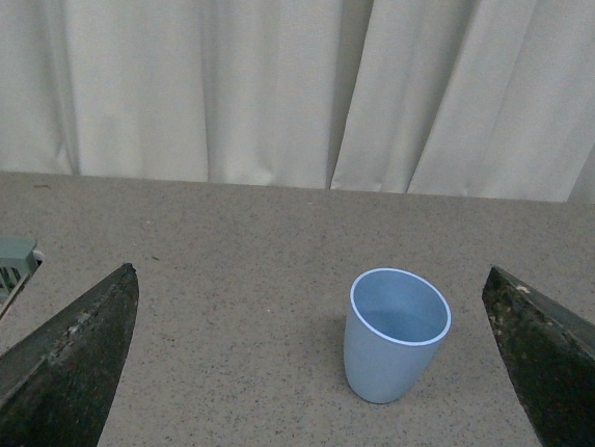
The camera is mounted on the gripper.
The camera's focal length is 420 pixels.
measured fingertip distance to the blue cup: 312 mm
